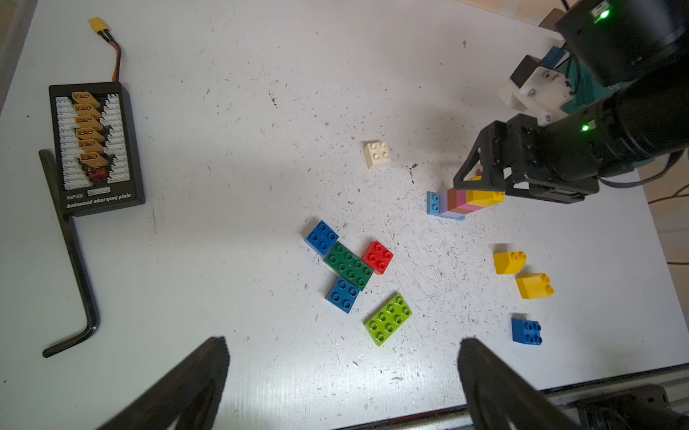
How far past the fingertips, in the pointing direction, is the black charging board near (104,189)? Use a full sentence.
Looking down the gripper's axis, the fingertips are behind the black charging board by 185mm.
How far across, left or right, is the black charging board from the jaws? Use a full sentence.
The sideways correction needed to align the end effector with the black charging board is 262mm to the left.
